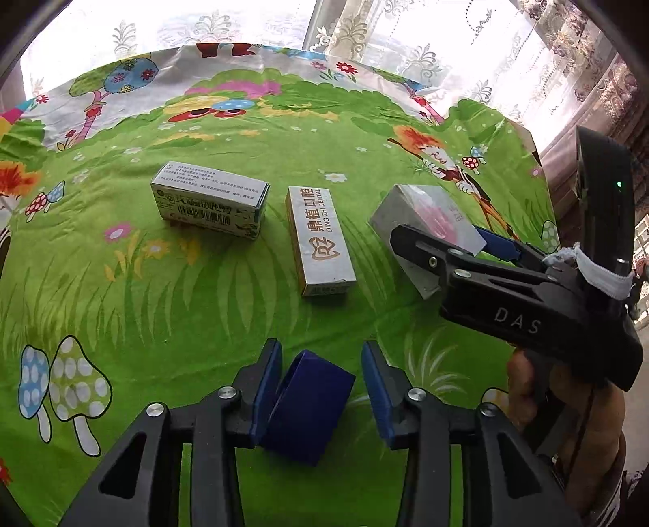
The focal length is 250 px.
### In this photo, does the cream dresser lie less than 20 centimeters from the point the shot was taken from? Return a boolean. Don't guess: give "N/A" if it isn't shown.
N/A

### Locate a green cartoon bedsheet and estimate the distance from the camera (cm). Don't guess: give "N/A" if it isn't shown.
<162, 307>, 11.9 centimeters

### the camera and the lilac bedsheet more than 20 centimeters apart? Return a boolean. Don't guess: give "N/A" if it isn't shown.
N/A

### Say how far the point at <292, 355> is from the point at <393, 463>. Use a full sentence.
The point at <292, 355> and the point at <393, 463> are 8.7 centimeters apart.

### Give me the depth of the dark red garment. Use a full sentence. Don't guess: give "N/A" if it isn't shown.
N/A

